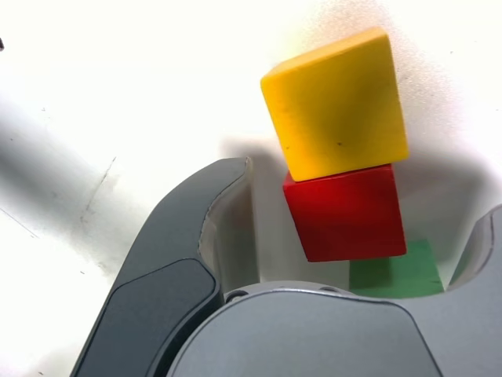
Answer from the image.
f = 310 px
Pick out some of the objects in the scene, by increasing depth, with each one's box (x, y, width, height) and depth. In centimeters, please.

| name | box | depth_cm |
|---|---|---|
| yellow cube | [261, 27, 148, 154] | 9.9 |
| red cube | [283, 164, 123, 98] | 11.6 |
| green cube | [349, 240, 95, 58] | 13.8 |

